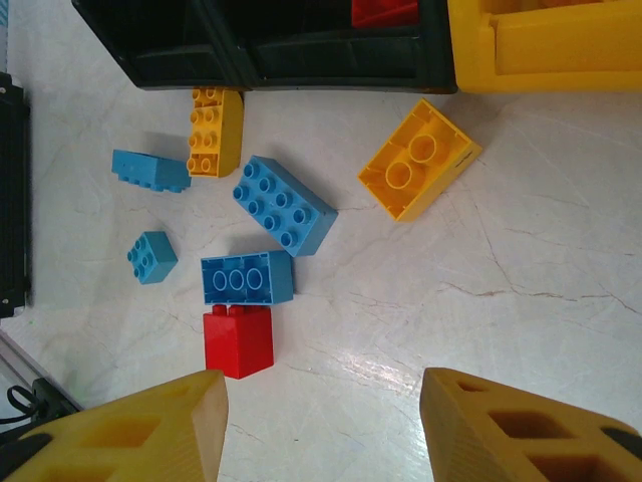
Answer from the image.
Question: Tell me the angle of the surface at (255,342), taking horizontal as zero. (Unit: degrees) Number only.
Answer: 90

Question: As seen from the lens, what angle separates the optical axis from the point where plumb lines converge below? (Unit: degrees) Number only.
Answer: 35

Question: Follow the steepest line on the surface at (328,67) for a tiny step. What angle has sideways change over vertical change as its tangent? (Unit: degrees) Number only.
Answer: 42

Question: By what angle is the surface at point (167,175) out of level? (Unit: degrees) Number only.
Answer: 89

